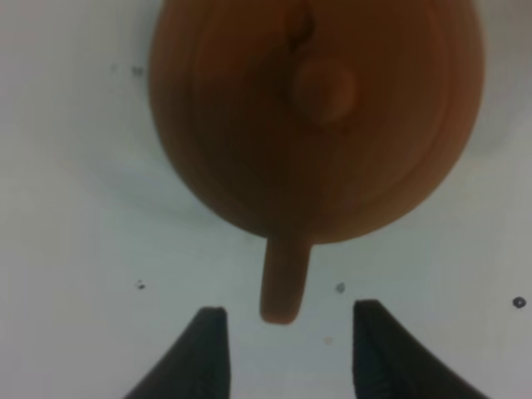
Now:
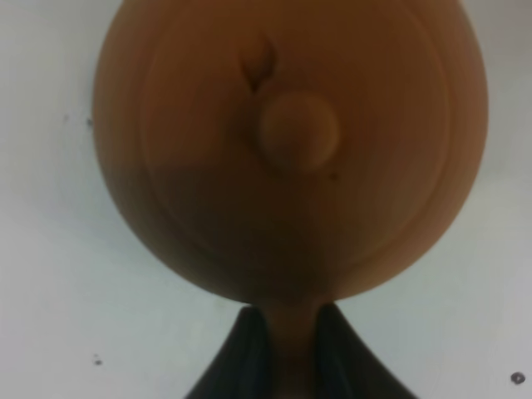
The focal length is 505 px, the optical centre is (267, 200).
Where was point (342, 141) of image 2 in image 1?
[357, 84]
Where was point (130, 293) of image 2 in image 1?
[168, 228]
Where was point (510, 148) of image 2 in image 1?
[512, 90]
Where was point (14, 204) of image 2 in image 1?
[65, 149]
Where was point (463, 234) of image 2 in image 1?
[468, 171]
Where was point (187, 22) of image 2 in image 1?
out of view
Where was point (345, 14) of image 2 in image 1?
out of view
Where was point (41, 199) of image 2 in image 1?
[88, 144]
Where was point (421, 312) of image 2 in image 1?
[429, 243]
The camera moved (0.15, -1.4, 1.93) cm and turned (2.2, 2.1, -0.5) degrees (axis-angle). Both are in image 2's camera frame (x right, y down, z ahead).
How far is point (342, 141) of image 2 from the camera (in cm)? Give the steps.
Match in image 1: (357, 84)
Lens distortion: small
Without the rotation = (357, 84) rotated by (-2.2, -2.1, 0.5) degrees = (338, 106)
Shift in y = 106 - 141 = -35 px
Pixels from centre = 106 - 200 = -94 px
Depth = (focal length * move down - pixels from centre * move ahead) / shift = (505 * (-1.4) - (-94) * 1.93) / (-35) = (-707 - (-181.42)) / (-35) = -525.58 / (-35) = 15.0 cm
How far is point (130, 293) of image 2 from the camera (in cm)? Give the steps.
Match in image 1: (168, 228)
Lens distortion: small
Without the rotation = (168, 228) rotated by (-2.2, -2.1, 0.5) degrees = (148, 247)
Shift in y = 247 - 293 = -46 px
Pixels from centre = 247 - 200 = 47 px
Depth = (focal length * move down - pixels from centre * move ahead) / shift = (505 * (-1.4) - 47 * 1.93) / (-46) = (-707 - 90.71) / (-46) = -797.71 / (-46) = 17.3 cm
